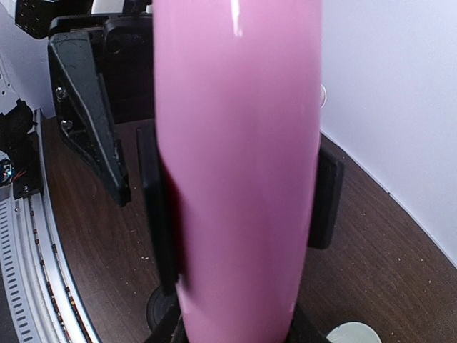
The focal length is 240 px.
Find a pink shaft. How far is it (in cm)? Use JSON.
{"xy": [238, 61], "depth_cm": 4.4}
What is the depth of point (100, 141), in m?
0.078
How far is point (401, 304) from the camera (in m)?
0.348
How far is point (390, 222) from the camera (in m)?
0.493
